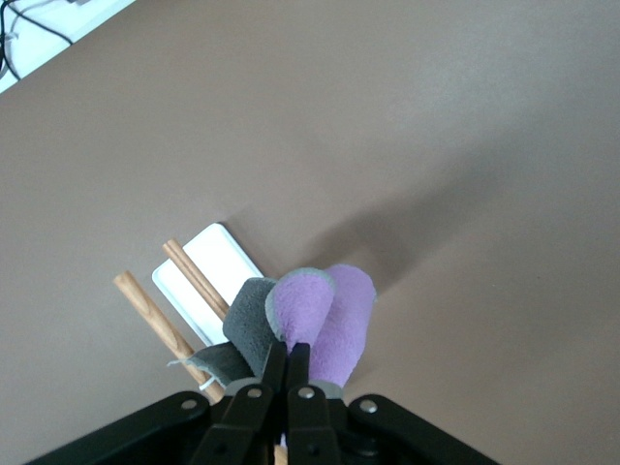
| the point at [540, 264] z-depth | 44.0 centimetres |
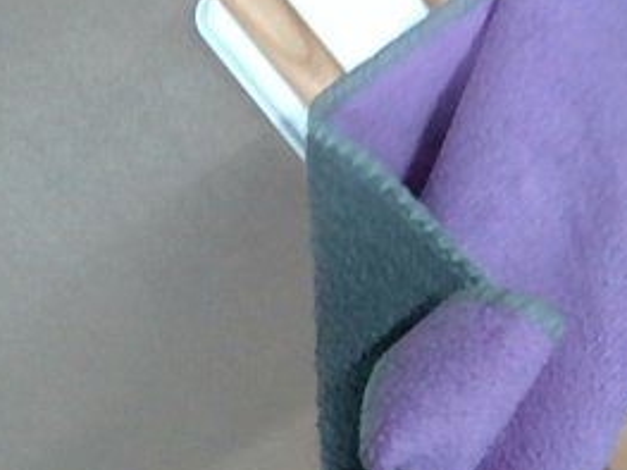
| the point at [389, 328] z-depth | 19.4 centimetres |
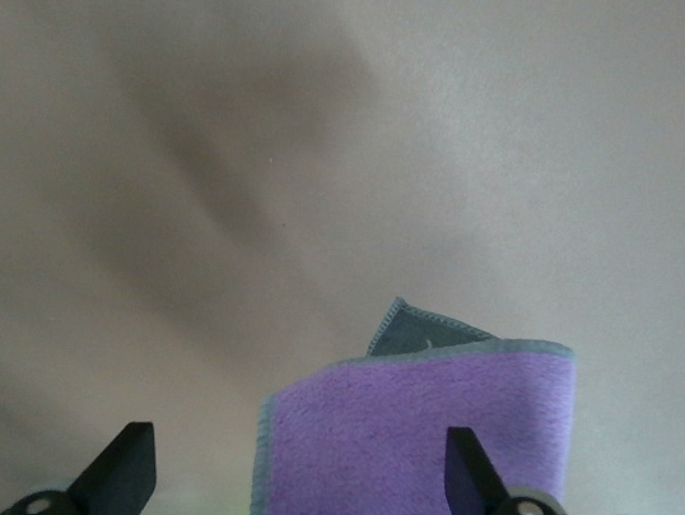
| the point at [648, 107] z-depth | 34.4 centimetres |
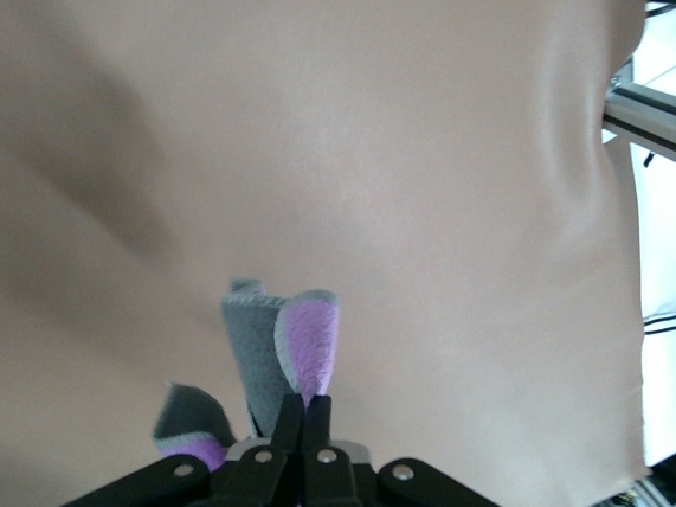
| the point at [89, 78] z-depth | 34.7 centimetres |
